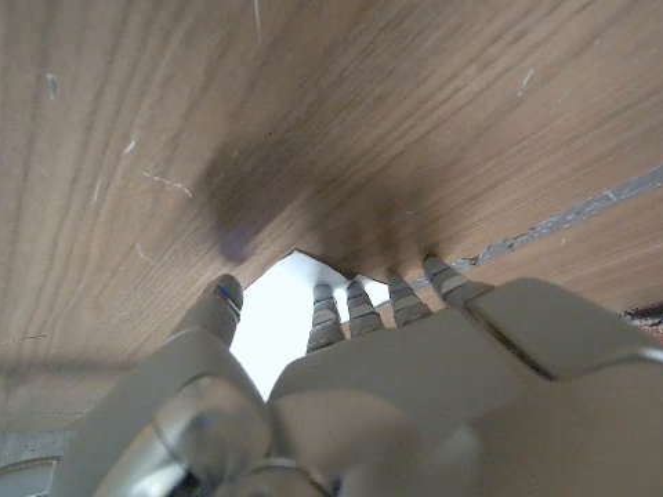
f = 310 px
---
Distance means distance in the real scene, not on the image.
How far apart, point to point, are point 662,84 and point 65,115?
18.2 centimetres
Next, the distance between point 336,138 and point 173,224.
7.6 centimetres
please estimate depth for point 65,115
8.5 centimetres
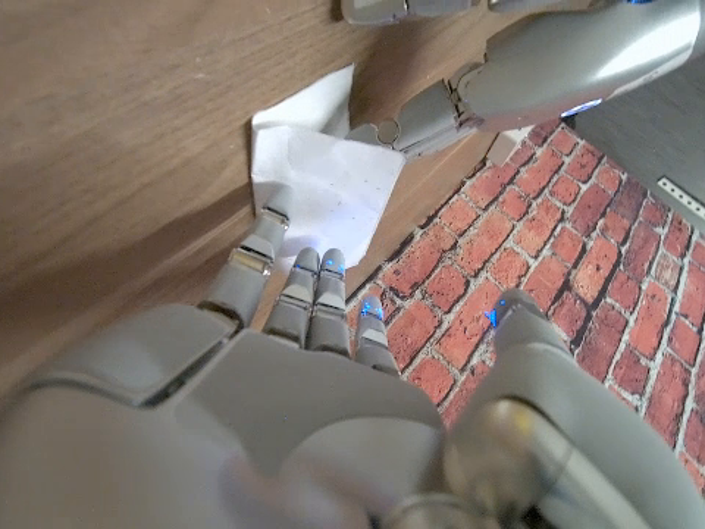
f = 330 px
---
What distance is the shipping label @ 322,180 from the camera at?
17.1 centimetres
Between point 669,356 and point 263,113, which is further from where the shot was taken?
point 669,356
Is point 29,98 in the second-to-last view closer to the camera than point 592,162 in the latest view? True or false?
true
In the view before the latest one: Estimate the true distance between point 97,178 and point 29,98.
2.8 centimetres
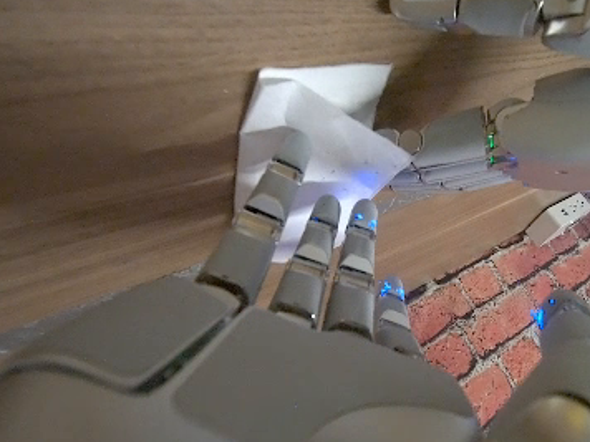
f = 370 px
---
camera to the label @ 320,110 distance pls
16.0 centimetres
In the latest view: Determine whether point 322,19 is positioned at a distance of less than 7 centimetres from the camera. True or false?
false
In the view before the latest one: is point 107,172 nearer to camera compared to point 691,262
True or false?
true
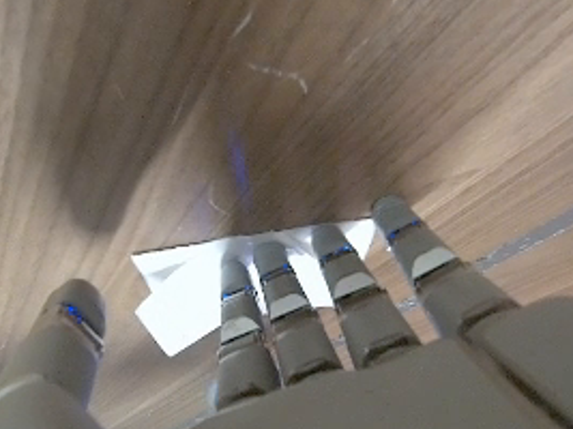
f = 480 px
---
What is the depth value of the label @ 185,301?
16.3 centimetres
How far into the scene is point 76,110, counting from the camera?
9.2 centimetres
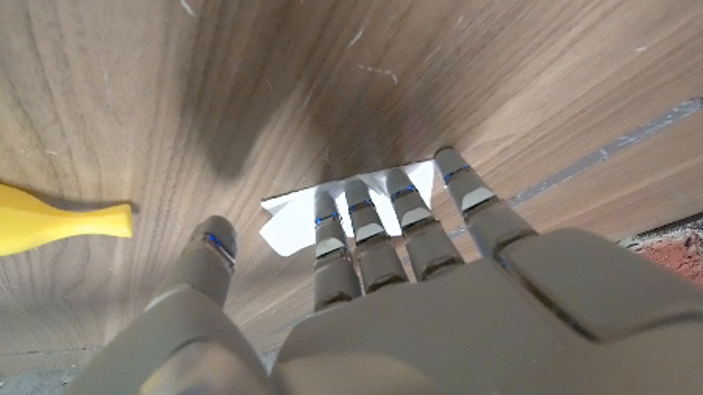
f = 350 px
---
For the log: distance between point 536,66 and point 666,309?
7.7 centimetres
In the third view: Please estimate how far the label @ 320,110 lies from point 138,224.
9.7 centimetres
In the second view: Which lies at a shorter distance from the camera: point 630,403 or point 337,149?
point 337,149
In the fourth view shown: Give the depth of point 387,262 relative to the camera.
16.1 centimetres
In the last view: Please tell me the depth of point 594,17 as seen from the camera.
9.8 centimetres
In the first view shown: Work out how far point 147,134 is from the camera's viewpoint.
9.3 centimetres
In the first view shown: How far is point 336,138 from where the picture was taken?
10.4 centimetres
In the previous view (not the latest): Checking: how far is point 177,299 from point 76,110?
8.2 centimetres
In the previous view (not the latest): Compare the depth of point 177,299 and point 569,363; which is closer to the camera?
point 569,363
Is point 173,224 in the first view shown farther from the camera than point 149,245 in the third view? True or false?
false
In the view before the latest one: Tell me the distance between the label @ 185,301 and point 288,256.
4.5 centimetres
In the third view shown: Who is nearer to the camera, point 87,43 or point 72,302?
point 87,43
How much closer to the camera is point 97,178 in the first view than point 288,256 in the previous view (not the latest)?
3.8 centimetres
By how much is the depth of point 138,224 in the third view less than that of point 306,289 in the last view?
7.0 centimetres
